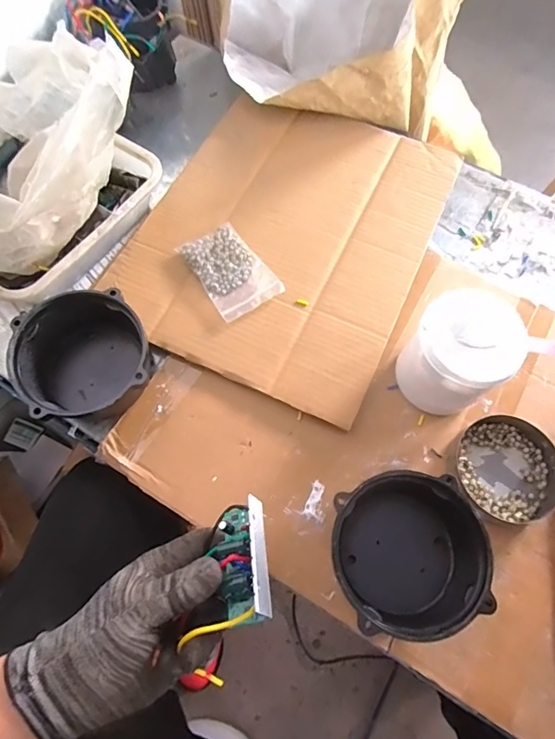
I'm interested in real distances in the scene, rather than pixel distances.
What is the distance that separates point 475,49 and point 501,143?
1.453ft

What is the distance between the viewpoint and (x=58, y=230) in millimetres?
455

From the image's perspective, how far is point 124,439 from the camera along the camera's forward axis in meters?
0.472

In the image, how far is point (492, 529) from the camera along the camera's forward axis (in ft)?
1.475

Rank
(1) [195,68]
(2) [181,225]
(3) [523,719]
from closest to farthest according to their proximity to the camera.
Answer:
(3) [523,719] → (2) [181,225] → (1) [195,68]

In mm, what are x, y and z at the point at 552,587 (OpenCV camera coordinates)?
(261, 207, 429)

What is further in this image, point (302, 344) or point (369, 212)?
point (369, 212)

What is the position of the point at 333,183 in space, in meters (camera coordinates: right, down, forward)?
(0.074, -0.245, 0.598)

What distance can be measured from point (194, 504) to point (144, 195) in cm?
36.4

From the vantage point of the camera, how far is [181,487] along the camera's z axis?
0.455 metres

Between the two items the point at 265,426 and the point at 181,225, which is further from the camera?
the point at 181,225

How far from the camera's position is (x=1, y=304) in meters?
0.531

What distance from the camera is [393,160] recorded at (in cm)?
61.5

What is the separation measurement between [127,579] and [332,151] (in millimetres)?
570

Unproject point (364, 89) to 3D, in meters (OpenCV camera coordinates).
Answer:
(0.114, -0.368, 0.596)

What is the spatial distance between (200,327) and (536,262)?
0.441m

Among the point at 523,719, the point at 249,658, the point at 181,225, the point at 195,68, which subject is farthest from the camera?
the point at 249,658

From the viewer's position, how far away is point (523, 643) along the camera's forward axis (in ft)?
1.339

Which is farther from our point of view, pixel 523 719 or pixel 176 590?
pixel 523 719

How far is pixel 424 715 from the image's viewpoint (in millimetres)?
835

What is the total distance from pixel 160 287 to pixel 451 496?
380mm

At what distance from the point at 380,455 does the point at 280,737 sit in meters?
0.671

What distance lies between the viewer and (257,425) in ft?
1.574
